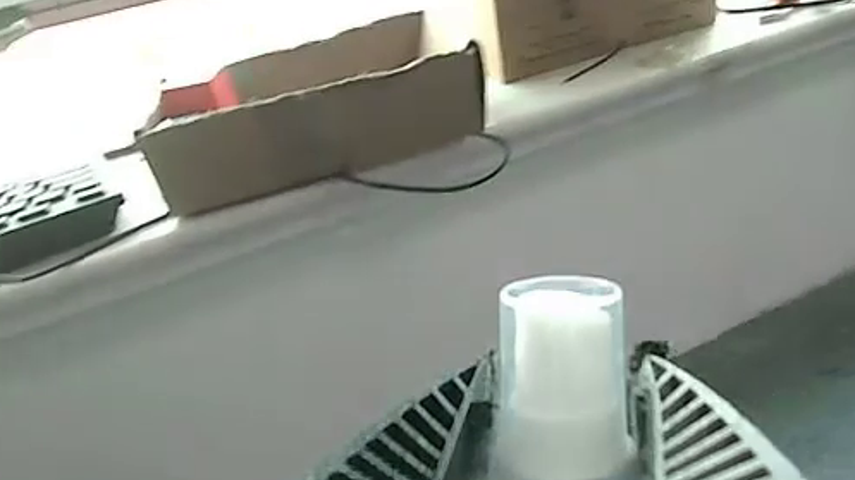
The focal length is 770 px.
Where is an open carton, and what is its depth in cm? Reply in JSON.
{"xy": [320, 129], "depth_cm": 42.1}
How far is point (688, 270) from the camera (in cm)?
65.3
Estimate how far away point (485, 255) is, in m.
0.551
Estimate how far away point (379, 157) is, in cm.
44.1
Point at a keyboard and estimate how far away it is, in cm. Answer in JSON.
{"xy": [35, 210], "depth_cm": 42.8}
